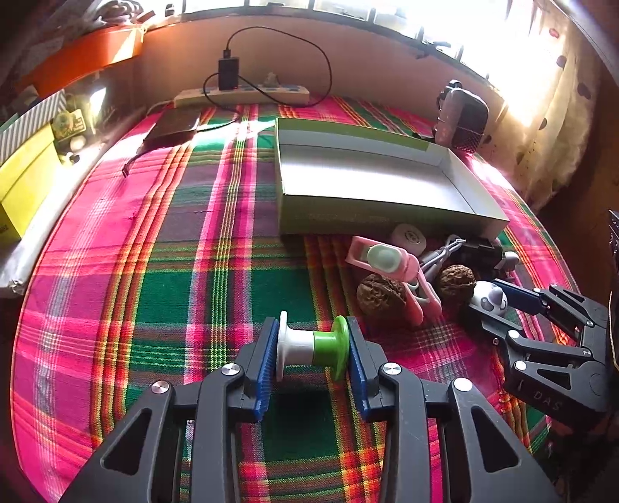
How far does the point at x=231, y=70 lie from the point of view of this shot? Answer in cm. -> 31.1cm
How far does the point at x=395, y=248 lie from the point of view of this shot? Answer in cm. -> 12.2cm
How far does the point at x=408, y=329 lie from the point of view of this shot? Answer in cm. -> 13.9cm
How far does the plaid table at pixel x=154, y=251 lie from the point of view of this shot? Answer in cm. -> 14.4cm
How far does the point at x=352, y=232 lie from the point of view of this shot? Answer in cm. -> 17.3cm
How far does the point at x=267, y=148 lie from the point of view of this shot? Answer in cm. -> 24.4cm
